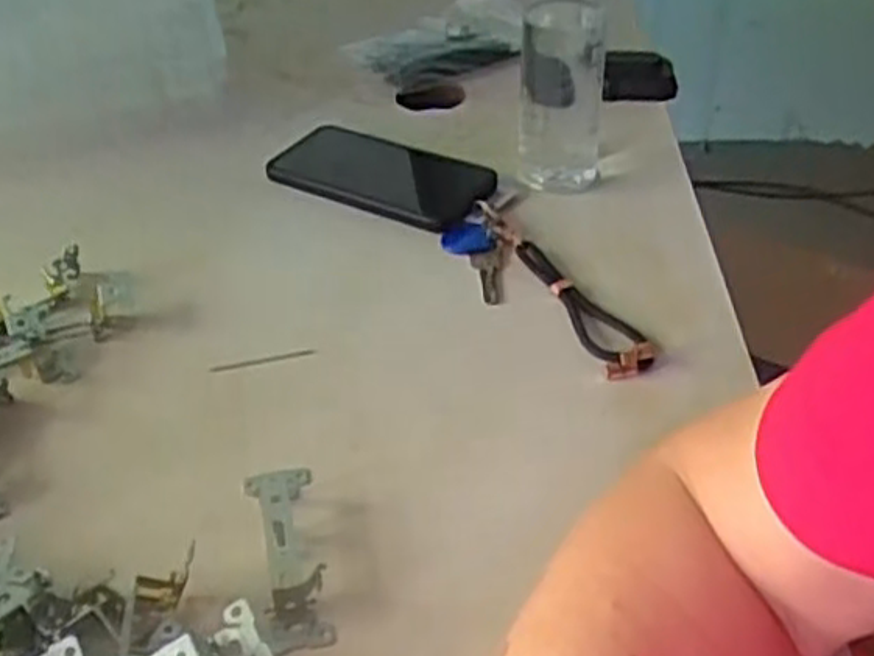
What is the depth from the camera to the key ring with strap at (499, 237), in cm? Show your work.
Opposite edges: (456, 225), (632, 376)
Physical span across the view: about 14.6 cm
Span in pixels = sqrt((632 - 456)^2 + (376 - 225)^2) = 232 px
Focal length: about 980 px
Depth = focal length * physical span / span in pixels = 980 * 14.6 / 232 = 61.7 cm
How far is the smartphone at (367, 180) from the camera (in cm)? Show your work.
Opposite edges: (282, 151), (476, 204)
Physical span across the view: about 14.8 cm
Span in pixels = sqrt((476 - 282)^2 + (204 - 151)^2) = 201 px
Depth = focal length * physical span / span in pixels = 980 * 14.8 / 201 = 72.2 cm
